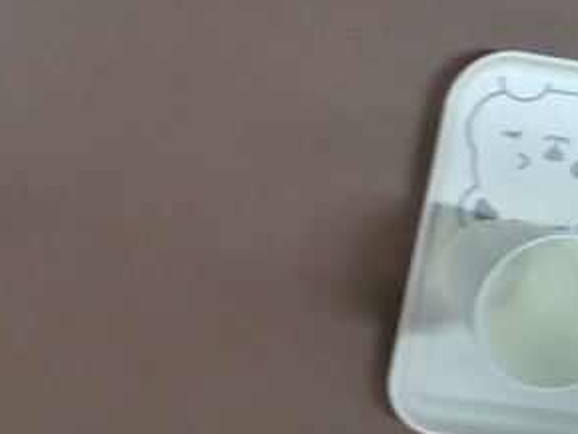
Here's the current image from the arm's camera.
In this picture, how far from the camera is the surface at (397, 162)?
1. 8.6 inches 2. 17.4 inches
2
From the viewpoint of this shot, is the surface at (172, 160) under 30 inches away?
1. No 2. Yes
2
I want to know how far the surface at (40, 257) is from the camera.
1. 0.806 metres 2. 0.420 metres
2
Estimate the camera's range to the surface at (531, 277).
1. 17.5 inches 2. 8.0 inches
1
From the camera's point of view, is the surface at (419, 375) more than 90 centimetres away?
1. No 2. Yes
1
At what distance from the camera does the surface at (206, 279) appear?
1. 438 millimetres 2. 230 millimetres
1
